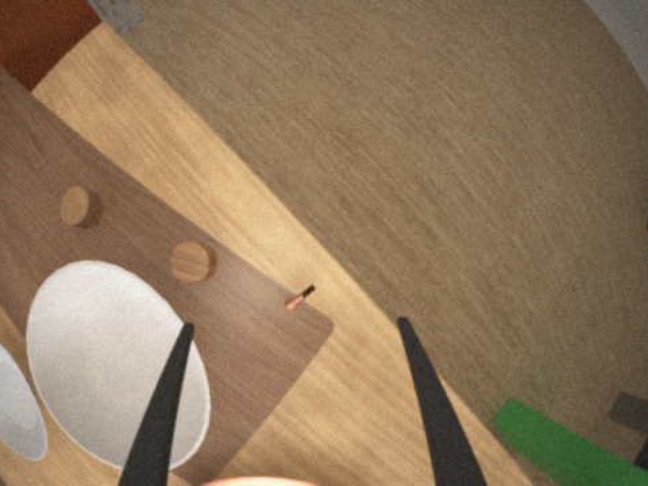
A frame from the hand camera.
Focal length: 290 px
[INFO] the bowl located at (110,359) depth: 18 cm.
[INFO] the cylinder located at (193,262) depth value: 18 cm.
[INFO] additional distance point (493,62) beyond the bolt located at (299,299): 98 cm.
